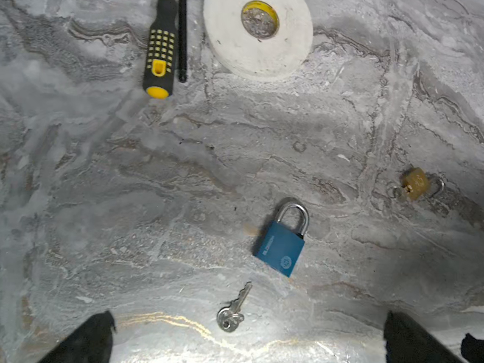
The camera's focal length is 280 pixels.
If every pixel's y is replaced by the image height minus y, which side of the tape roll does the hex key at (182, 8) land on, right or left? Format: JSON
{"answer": "left"}
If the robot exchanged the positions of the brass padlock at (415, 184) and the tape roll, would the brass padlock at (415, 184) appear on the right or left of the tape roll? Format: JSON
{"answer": "left"}
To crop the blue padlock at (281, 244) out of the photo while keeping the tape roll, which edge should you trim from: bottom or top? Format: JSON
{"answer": "bottom"}
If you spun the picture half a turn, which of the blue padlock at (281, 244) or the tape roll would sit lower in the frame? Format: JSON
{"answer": "the tape roll"}
